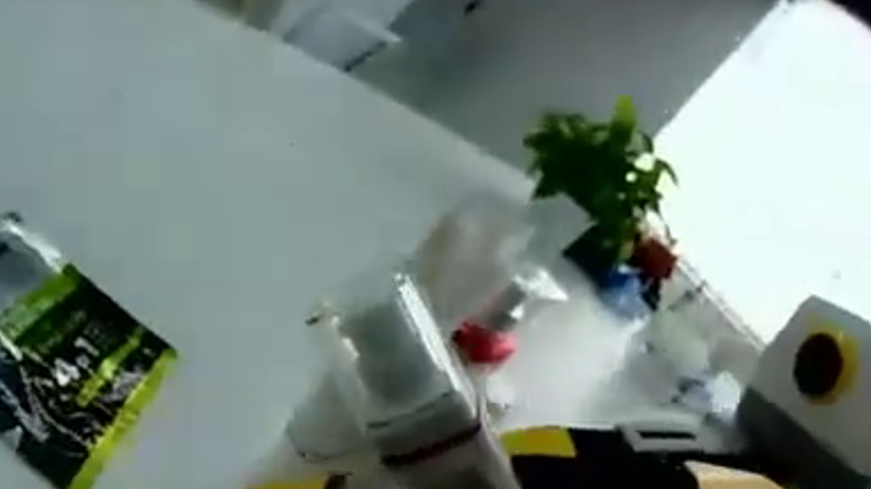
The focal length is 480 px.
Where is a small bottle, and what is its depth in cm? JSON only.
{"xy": [408, 388], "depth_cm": 10.4}
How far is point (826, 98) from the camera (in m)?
2.023
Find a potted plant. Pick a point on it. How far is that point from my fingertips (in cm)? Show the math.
Where the fingertips would meet: at (487, 455), depth ≈ 12.4 cm
Potted plant: at (602, 166), depth ≈ 101.4 cm
Forward = object depth - fingertip depth = 101.4 - 12.4 = 89.0 cm
Right of the fingertips ≈ 23.3 cm
Down from the fingertips ≈ -27.7 cm
Total distance = sqrt(forward^2 + right^2 + down^2) = sqrt(89.0^2 + 23.3^2 + (-27.7)^2) = 96.1 cm
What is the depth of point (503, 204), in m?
1.154
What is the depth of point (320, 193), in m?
0.522
